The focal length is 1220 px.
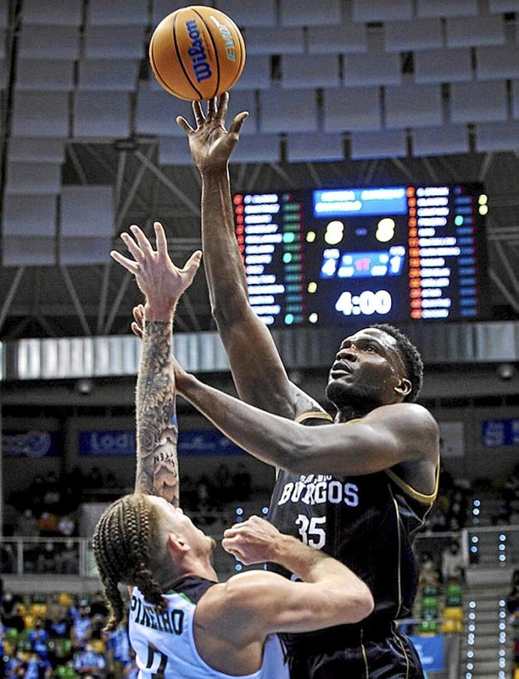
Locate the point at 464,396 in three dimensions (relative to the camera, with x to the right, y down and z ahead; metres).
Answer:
(4.07, 1.13, 24.19)

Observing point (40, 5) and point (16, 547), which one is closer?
point (40, 5)

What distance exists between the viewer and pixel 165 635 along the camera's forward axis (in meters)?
2.97

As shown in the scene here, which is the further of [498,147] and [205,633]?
[498,147]

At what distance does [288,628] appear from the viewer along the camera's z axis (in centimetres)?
288

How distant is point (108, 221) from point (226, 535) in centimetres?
1244

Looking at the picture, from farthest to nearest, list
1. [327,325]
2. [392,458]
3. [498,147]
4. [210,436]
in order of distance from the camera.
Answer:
[210,436]
[498,147]
[327,325]
[392,458]

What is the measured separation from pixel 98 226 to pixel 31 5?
3.00 metres

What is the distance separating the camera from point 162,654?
2992 millimetres

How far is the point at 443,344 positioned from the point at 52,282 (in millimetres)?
8668

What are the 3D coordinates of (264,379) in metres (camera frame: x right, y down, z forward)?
(0.02, 0.13, 4.08)

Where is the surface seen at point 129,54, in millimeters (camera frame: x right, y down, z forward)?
(-1488, -3265, 13977)

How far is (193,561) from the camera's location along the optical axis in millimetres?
3051

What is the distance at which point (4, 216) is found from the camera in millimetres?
15188

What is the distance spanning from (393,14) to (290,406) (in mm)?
10622

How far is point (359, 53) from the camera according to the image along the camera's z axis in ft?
47.3

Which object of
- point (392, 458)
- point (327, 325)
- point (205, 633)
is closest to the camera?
point (205, 633)

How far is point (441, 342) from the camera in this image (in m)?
16.6

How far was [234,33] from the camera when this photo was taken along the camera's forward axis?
4.57m

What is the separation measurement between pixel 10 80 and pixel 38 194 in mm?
1564

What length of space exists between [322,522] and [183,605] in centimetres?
70

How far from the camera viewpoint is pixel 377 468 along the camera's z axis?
3369 mm

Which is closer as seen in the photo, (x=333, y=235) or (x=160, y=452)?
(x=160, y=452)
